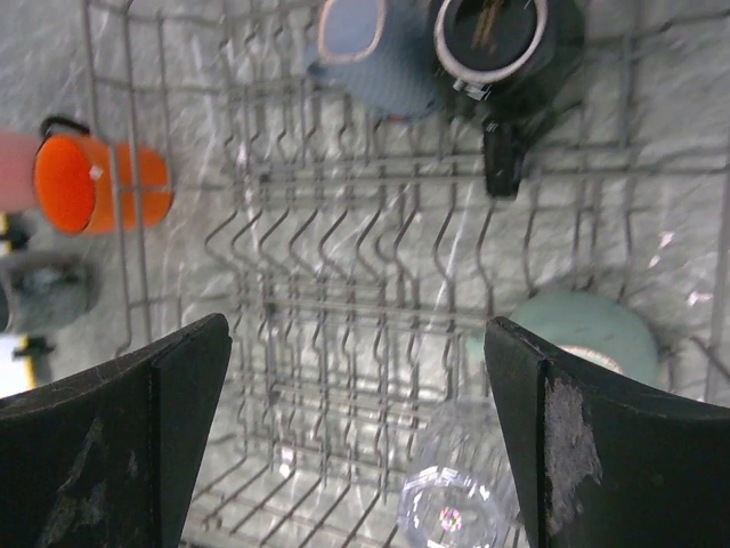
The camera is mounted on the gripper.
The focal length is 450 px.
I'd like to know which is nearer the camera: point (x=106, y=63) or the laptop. No laptop visible
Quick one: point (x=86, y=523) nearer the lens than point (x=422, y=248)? Yep
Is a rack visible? Yep
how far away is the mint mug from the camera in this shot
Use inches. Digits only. 9.9
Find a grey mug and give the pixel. (x=356, y=39)
